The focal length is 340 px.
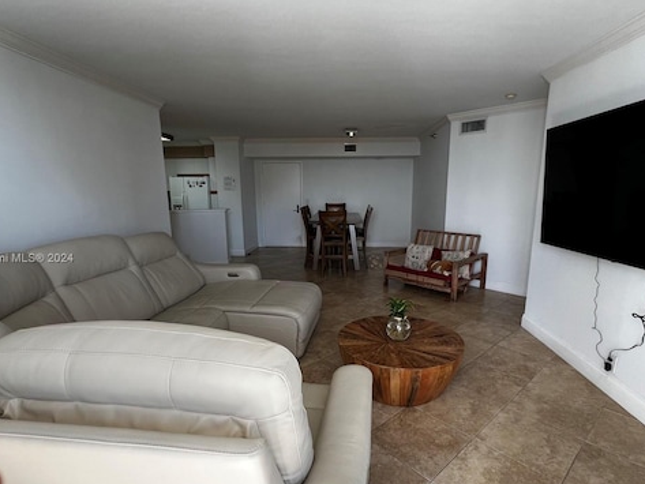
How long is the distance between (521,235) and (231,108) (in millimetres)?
3700

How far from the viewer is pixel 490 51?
91.4 inches

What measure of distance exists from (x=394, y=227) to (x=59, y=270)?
6.18 m

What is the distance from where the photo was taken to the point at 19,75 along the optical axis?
2268 mm

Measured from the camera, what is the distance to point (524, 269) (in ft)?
13.0

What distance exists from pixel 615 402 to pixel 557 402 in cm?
35

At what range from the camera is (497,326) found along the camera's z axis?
3.08m

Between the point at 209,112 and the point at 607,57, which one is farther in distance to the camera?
the point at 209,112

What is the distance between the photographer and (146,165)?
3540 millimetres

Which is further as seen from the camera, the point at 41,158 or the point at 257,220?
the point at 257,220

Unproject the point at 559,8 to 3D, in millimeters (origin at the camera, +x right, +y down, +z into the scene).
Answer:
(1228, -1195, 1770)

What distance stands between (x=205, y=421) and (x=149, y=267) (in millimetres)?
2217

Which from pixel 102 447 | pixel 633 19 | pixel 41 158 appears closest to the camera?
pixel 102 447

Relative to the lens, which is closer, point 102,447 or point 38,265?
point 102,447

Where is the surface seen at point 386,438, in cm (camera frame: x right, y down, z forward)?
(33, 101, 169)

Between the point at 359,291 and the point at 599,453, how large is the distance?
9.45ft

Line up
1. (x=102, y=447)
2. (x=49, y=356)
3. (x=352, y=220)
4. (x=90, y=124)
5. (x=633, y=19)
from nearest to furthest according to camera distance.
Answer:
(x=102, y=447) < (x=49, y=356) < (x=633, y=19) < (x=90, y=124) < (x=352, y=220)

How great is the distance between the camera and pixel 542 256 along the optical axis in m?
2.79

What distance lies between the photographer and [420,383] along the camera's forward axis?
177cm

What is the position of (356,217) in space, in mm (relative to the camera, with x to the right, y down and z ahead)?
(690, -462, 6663)

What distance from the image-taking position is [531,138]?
3.79 m

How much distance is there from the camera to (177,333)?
80 cm

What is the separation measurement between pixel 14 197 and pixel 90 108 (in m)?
1.00
